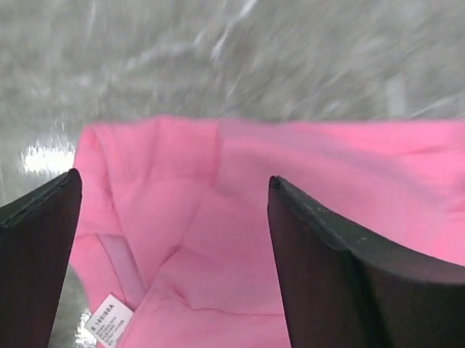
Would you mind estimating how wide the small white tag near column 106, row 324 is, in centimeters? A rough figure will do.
~3 cm
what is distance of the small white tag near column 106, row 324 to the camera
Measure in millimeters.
~272 mm
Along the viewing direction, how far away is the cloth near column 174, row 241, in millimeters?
~282 mm
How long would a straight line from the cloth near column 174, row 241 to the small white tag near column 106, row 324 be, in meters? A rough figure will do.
~0.07 m
